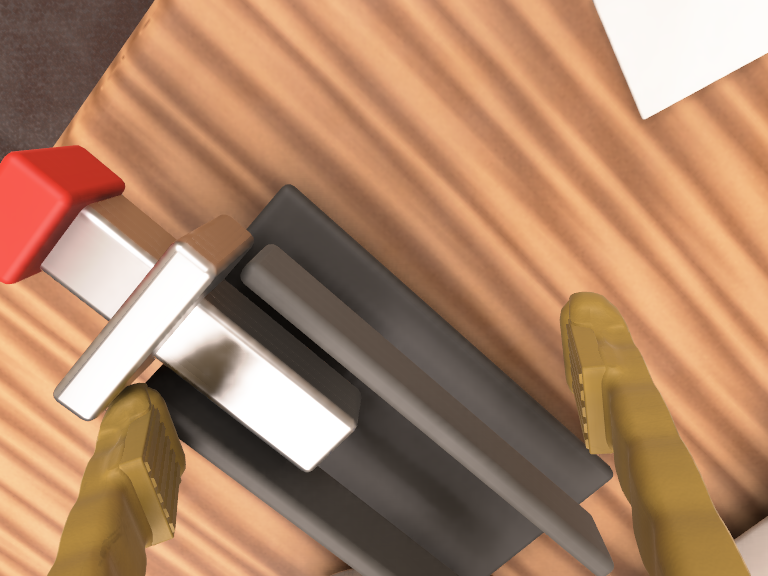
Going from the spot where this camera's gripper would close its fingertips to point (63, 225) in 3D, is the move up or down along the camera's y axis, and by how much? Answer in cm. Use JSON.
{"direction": "up", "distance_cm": 4.7}

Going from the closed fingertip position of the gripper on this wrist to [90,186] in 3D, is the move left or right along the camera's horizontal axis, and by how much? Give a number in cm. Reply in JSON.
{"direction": "left", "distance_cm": 7.8}

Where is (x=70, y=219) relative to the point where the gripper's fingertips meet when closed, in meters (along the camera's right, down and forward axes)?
(-0.082, -0.049, -0.021)

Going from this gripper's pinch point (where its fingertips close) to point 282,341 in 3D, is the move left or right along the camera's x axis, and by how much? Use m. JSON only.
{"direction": "left", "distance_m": 0.028}

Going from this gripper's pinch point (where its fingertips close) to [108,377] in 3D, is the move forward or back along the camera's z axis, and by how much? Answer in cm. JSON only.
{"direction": "back", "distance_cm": 2.4}

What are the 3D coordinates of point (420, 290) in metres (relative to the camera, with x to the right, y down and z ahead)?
(0.015, 0.001, 0.226)

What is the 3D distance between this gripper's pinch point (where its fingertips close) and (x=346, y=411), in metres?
0.01

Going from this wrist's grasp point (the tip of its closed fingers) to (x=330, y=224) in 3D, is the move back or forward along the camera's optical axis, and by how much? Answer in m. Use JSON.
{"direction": "forward", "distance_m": 0.030}

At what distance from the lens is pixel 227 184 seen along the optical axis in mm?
216

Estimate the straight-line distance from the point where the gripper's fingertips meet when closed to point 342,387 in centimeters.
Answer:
1.5

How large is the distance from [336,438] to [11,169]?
4.59 inches

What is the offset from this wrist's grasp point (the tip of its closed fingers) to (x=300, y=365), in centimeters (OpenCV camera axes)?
(-2.1, -0.5, 0.2)

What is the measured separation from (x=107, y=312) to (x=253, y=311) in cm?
4.3

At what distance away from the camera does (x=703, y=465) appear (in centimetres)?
24.7

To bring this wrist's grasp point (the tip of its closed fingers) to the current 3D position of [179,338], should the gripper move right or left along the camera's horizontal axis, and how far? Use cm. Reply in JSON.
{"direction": "left", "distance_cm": 5.6}

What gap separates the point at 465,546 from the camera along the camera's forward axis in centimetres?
24.5

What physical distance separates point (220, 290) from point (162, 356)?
0.086 ft

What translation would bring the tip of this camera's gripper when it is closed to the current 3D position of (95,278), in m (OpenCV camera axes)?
(-0.079, -0.033, -0.013)

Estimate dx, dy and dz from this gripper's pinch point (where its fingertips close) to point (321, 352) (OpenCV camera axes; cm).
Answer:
(-1.9, -0.4, 4.4)

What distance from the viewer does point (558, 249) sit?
21.9 centimetres
